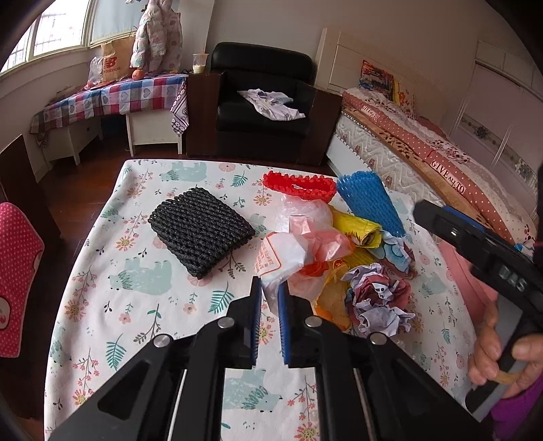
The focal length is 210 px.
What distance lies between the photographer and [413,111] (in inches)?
57.86

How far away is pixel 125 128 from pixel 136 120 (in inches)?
21.96

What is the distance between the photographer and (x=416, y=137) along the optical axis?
69.6 cm

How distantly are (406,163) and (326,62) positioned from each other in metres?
1.27

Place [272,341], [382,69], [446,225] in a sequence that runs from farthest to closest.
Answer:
[382,69], [272,341], [446,225]

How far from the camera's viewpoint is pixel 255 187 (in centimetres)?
28.1

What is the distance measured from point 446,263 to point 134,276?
42.1 cm

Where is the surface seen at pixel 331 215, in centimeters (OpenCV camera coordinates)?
(5.9, -1.4, 19.8)

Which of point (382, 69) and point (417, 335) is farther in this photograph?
point (382, 69)

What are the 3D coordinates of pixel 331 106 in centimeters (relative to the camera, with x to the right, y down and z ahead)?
(37.0, -75.1, 107.1)

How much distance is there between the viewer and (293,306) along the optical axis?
0.09 meters

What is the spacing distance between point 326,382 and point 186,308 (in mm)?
142

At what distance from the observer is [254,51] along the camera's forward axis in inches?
45.30

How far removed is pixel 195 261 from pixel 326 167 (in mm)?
1394

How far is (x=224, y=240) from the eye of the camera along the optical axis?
0.19 m

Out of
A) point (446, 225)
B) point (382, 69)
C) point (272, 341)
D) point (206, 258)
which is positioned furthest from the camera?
point (382, 69)

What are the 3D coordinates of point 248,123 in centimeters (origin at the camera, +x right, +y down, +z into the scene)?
(-12.3, -59.8, 105.5)

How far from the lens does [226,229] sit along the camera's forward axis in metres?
0.20

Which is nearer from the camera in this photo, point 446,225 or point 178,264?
point 446,225

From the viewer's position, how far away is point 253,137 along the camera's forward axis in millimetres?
1152

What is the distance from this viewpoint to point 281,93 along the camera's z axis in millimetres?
1301

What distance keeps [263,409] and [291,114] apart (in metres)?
1.27

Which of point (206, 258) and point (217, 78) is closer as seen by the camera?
point (206, 258)
